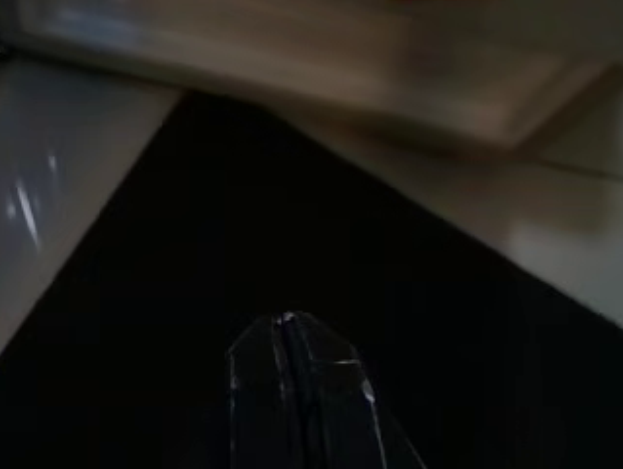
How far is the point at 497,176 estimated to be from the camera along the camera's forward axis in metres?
0.818

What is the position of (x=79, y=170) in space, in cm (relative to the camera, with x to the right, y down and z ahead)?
(-21.6, -5.9, 70.3)

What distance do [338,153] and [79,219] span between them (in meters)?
0.260

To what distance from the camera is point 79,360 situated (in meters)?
0.647

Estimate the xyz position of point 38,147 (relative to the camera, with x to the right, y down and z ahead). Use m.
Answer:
(-0.254, -0.081, 0.700)

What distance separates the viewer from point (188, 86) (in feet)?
2.386

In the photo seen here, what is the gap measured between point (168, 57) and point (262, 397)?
24.89 inches

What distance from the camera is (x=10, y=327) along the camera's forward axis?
641 millimetres

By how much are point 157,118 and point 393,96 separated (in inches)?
8.74

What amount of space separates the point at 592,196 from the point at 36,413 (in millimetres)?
591

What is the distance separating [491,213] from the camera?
80.2 centimetres

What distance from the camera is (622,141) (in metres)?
0.875

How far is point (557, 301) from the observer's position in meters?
0.787

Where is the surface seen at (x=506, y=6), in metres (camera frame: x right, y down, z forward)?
(0.108, -0.128, 0.455)

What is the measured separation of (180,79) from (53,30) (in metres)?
0.121

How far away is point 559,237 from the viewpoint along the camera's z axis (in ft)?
2.669

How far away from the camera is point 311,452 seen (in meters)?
0.076

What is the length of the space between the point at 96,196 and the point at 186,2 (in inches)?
7.54
